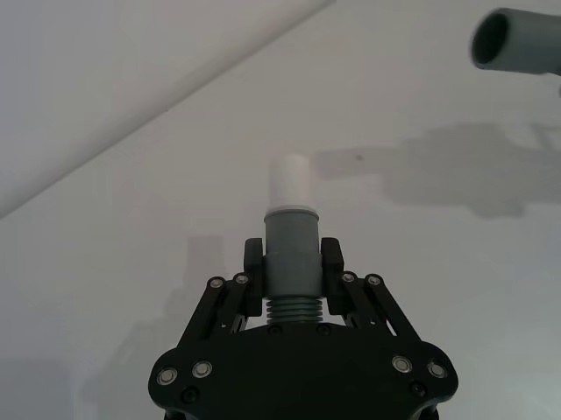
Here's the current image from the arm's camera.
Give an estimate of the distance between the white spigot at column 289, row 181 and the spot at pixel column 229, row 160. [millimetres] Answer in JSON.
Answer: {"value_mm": 137}
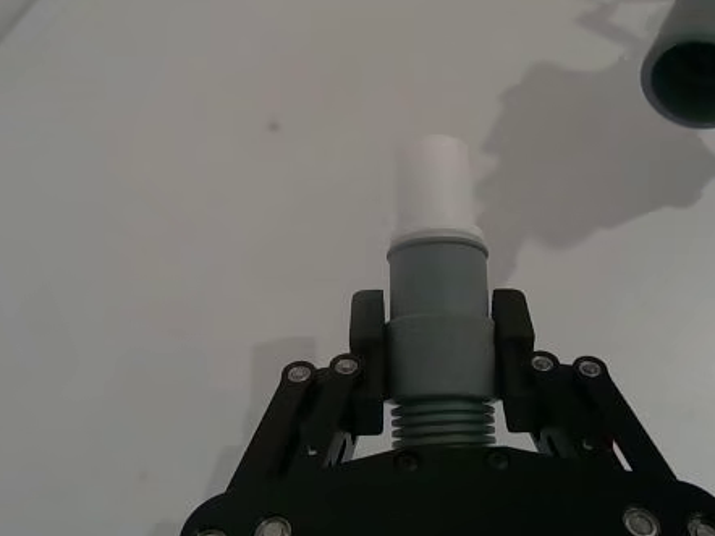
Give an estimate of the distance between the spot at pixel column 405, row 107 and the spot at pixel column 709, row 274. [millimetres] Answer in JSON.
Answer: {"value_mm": 156}
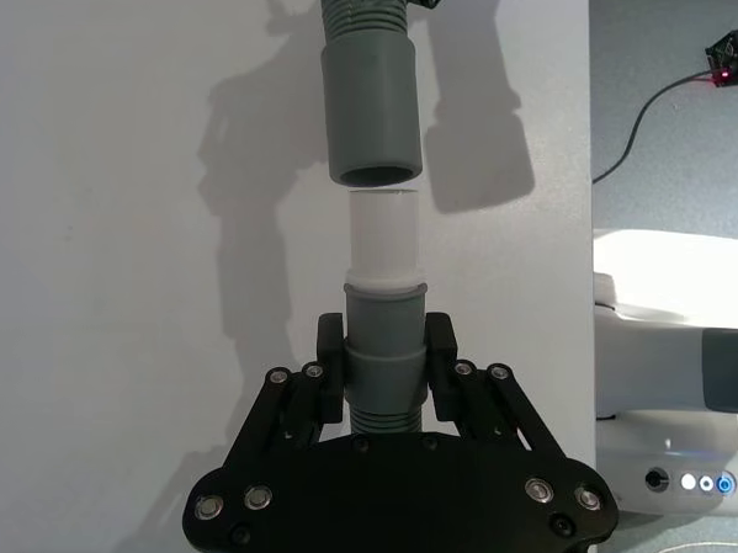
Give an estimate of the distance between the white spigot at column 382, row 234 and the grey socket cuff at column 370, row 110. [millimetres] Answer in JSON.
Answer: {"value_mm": 39}
